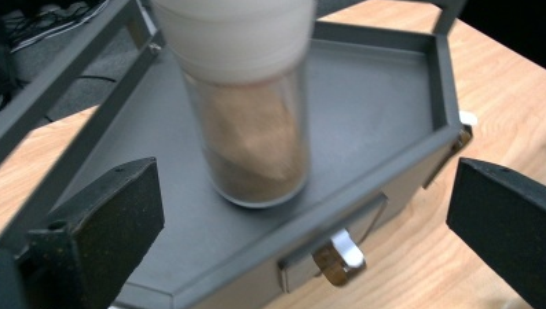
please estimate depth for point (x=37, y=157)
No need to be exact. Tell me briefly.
Depth: 356 millimeters.
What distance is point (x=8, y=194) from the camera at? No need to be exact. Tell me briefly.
Estimated at 328 millimeters.
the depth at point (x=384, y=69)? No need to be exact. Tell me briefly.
303 millimeters.
